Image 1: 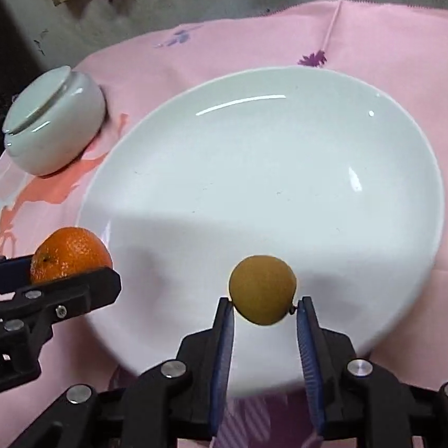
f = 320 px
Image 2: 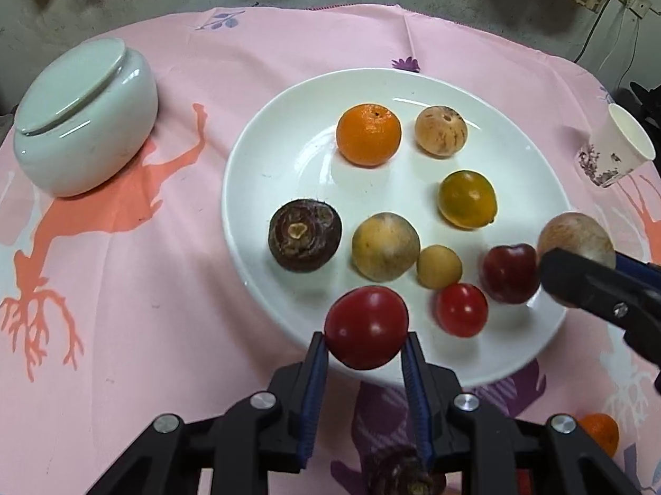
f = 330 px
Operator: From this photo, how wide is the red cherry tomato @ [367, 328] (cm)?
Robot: about 3.2 cm
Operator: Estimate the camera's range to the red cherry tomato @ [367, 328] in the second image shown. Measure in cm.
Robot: about 10.8 cm
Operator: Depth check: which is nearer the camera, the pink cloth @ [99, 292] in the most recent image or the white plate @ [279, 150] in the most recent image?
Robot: the pink cloth
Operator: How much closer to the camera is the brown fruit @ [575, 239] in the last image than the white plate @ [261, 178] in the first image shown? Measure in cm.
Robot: 11.9 cm
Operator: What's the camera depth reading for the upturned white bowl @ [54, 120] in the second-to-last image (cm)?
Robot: about 27.1 cm
